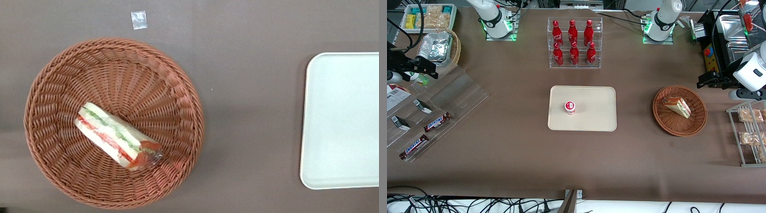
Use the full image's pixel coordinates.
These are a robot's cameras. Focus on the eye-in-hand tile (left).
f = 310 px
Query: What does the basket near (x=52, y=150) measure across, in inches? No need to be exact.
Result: About 12 inches.
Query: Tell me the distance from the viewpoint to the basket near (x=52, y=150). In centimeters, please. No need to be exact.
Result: It's 54 centimeters away.
